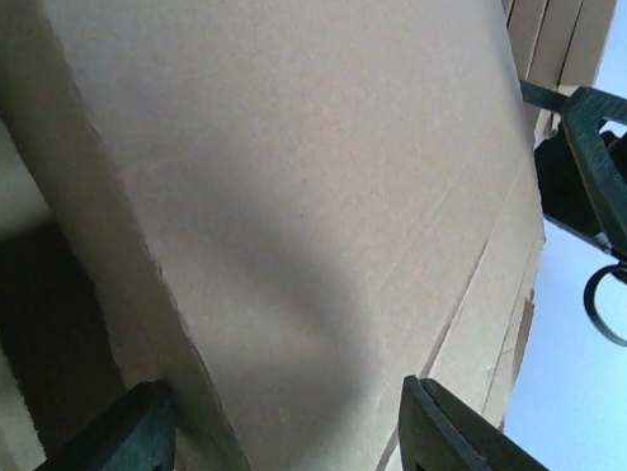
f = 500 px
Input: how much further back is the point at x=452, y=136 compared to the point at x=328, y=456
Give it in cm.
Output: approximately 7.5 cm
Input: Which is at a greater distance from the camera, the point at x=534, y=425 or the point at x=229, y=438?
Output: the point at x=534, y=425
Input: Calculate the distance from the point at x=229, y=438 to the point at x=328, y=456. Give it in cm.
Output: approximately 3.1 cm
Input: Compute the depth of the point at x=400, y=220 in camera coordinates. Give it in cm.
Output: approximately 14.3 cm
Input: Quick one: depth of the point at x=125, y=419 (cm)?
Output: approximately 7.3 cm
